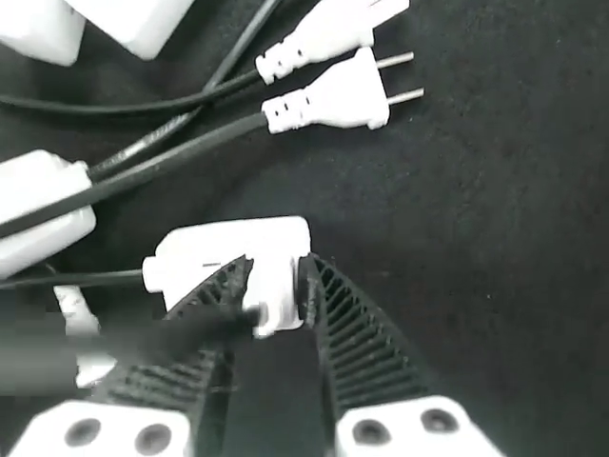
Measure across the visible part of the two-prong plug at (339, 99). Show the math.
Physical size ≈ 1.8 cm
Edges: (324, 71), (355, 127)
Apparent size = √((355 - 324)² + (127 - 71)²) = 64 px
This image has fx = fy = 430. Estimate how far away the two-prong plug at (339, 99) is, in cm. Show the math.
Distance = focal length · physical size / apparent size = 430 · 1.8 / 64 = 12.1 cm
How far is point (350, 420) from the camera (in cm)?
7.7
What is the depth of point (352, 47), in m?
0.12
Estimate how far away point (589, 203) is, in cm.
12.6
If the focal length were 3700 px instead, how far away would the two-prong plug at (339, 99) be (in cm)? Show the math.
Distance = focal length · physical size / apparent size = 3700 · 1.8 / 64 = 104.1 cm
